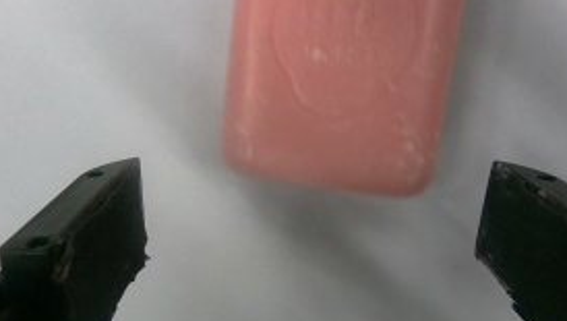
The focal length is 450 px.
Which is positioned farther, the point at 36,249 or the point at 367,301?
the point at 367,301

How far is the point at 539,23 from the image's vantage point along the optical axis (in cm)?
12.7

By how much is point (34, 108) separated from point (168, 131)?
0.144ft

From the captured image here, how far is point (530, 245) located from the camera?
8.3 cm

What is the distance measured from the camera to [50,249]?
60 mm

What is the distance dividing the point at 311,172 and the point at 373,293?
0.057 m

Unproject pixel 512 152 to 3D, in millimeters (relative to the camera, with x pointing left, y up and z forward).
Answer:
(-67, 2, 133)

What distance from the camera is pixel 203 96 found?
0.135 metres

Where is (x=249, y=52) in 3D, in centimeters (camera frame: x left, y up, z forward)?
(0.8, 2.5, 10.4)

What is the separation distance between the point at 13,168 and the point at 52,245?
0.100 m

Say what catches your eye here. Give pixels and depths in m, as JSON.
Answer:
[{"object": "pink soap bar", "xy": [346, 50], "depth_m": 0.102}]

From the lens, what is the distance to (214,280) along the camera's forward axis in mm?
145

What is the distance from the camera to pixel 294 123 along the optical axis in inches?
4.14

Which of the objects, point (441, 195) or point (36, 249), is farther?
point (441, 195)

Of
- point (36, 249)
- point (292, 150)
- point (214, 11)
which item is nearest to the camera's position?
point (36, 249)

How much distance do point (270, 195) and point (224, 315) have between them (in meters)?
0.044

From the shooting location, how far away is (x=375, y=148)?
0.105 metres

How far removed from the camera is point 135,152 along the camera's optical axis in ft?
0.457
